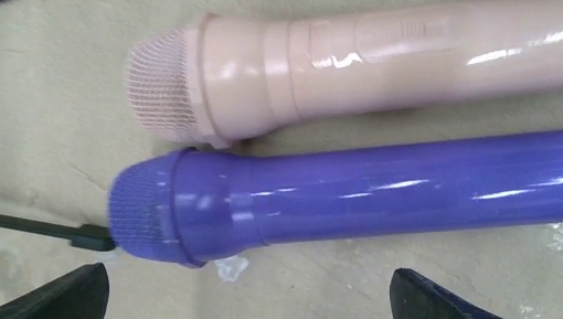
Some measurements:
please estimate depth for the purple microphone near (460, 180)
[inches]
6.3
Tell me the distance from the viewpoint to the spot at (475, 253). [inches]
7.7
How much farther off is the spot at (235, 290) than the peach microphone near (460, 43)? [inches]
2.9
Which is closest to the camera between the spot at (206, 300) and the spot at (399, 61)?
spot at (399, 61)
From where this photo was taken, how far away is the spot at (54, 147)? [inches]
9.4
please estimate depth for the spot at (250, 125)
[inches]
6.8
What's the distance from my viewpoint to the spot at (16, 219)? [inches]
9.2
